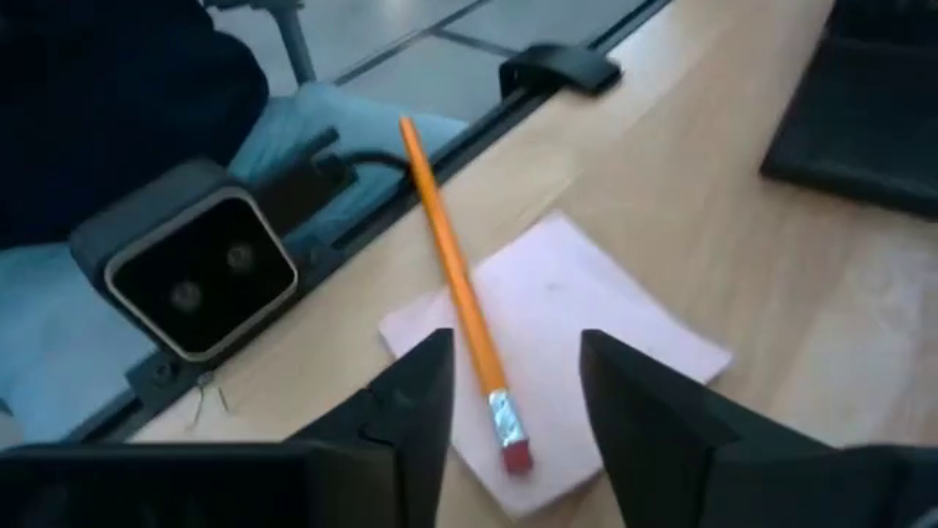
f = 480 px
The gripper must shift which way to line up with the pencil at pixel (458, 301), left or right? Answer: left
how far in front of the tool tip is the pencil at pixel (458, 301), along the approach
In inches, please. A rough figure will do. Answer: around 2 inches
